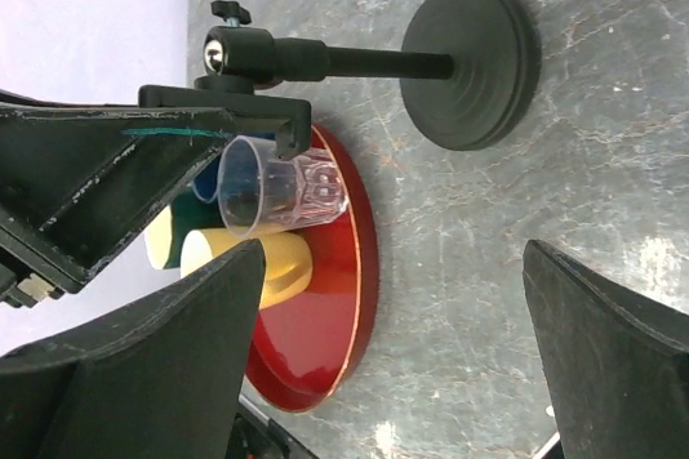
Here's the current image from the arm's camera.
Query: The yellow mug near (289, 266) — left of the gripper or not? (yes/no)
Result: Yes.
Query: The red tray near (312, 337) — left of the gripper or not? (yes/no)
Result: Yes.
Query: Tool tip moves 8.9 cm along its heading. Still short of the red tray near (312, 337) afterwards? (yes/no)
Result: Yes.
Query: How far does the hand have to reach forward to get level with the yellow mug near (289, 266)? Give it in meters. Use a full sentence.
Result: Looking down the gripper's axis, the fingertips are behind the yellow mug near (289, 266) by 0.161 m.
